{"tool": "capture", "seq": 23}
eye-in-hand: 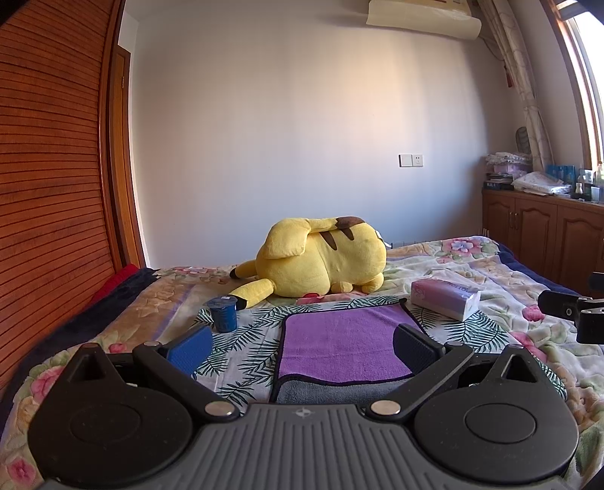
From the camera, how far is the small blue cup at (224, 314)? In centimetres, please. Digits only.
56.5
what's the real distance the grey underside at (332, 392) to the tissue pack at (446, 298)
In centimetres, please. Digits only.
34.5
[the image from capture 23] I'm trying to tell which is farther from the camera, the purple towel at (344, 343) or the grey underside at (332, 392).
purple towel
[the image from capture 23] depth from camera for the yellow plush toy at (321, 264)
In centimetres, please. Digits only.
77.5
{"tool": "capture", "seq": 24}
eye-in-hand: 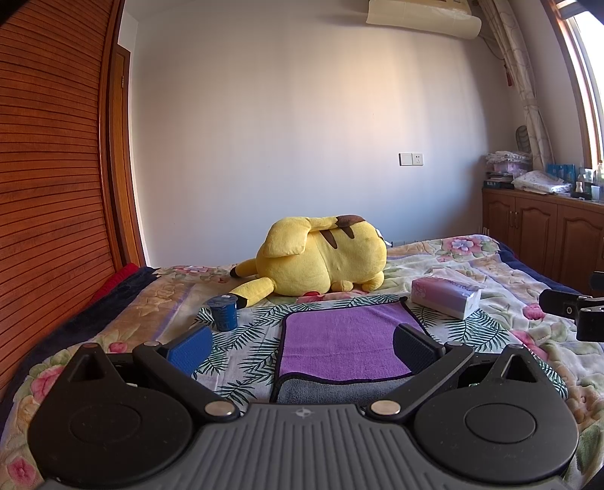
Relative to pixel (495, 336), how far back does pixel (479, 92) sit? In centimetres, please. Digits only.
105.7
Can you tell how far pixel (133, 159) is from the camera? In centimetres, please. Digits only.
161.6
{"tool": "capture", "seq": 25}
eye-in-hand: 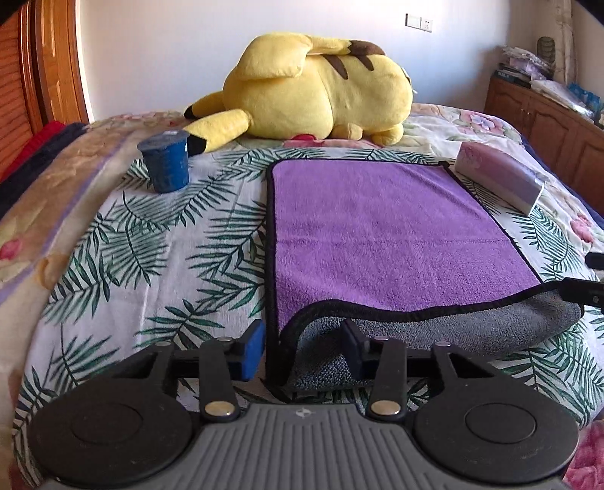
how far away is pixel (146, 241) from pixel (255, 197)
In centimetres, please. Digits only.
12.8
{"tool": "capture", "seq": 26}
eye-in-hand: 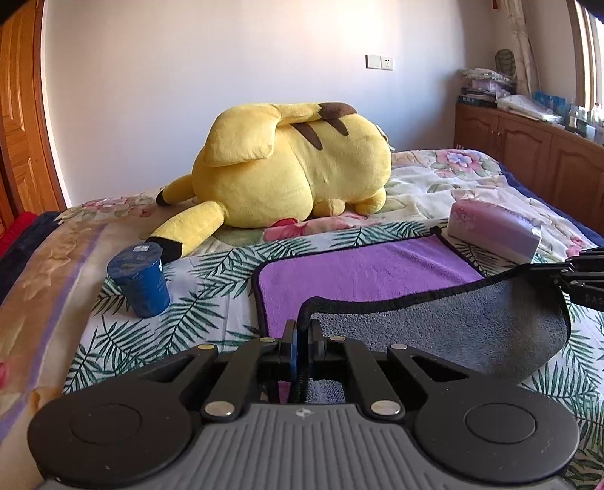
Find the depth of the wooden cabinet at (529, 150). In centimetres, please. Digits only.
99.8
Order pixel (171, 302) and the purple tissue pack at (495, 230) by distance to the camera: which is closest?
pixel (171, 302)
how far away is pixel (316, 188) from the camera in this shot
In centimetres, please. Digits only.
48.1
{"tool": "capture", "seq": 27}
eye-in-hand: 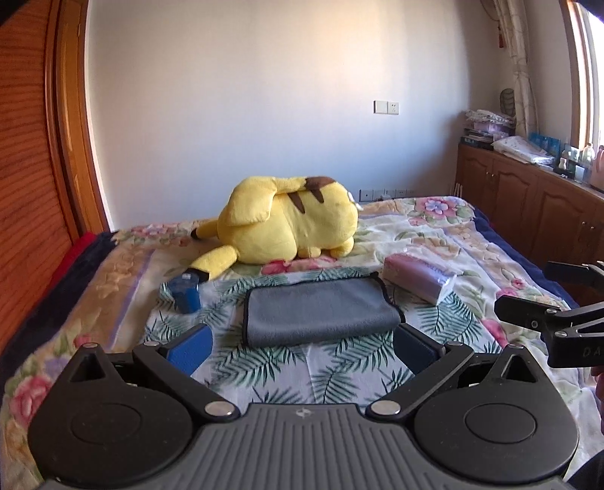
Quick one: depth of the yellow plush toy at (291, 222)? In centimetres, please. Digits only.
71.8
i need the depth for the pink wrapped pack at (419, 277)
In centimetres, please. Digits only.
54.9
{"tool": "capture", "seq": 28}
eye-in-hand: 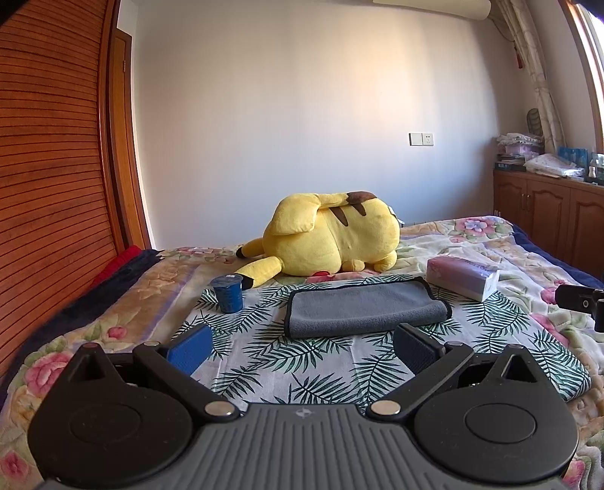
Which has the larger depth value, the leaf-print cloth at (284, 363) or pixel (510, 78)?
pixel (510, 78)
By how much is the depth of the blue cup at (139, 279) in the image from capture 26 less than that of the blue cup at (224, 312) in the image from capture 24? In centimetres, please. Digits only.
31.3
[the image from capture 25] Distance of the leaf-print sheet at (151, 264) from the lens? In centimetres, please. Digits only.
22.1
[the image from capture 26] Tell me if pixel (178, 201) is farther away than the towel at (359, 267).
Yes
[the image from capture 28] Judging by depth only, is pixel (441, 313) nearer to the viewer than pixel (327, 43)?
Yes
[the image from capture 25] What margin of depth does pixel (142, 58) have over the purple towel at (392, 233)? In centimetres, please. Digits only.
74.1
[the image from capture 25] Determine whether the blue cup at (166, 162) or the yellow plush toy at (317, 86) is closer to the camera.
blue cup
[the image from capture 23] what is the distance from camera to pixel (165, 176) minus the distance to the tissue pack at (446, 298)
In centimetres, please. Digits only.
111.5
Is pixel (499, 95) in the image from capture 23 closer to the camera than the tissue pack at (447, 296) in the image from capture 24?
No
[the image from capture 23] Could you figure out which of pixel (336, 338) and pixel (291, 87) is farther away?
pixel (291, 87)
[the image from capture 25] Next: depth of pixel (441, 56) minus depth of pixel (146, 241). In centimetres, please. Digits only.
90.6
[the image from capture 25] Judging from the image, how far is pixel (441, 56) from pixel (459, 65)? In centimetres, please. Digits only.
14.3
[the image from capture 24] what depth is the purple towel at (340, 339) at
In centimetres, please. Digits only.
51.1
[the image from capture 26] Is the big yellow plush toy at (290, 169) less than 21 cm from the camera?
No
